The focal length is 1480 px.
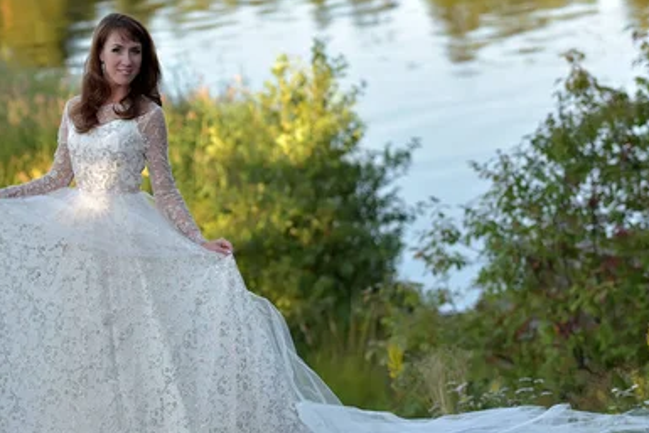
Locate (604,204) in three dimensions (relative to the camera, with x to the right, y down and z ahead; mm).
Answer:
(1614, -68, 8591)

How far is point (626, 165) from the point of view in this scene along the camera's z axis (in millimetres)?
8504

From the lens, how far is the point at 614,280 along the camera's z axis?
8.50m

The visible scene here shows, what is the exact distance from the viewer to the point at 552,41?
25.6m

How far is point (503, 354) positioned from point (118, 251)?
4121 millimetres

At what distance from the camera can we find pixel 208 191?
12.4 metres

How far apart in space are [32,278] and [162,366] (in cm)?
59

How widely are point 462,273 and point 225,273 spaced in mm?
8917

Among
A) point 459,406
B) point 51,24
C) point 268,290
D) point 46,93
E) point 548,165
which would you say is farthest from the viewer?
point 51,24

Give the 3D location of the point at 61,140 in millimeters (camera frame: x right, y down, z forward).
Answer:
(-1006, -291, 5623)

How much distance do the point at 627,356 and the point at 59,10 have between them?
19.6 metres

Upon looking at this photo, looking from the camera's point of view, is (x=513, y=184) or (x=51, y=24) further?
(x=51, y=24)

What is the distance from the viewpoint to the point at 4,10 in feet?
86.9

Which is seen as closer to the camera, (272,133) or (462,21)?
(272,133)

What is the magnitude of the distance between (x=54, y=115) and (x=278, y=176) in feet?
10.1

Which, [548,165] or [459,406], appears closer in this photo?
[459,406]

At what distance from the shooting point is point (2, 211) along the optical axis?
5.49 metres

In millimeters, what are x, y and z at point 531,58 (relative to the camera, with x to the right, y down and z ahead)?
(3437, -2628, 24681)

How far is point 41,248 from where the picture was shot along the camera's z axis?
5.43 m

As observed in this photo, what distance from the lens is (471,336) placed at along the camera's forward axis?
889 cm

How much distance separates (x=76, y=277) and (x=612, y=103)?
4110 millimetres

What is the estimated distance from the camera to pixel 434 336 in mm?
8967

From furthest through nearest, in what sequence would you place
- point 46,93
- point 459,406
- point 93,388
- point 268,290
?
point 46,93
point 268,290
point 459,406
point 93,388
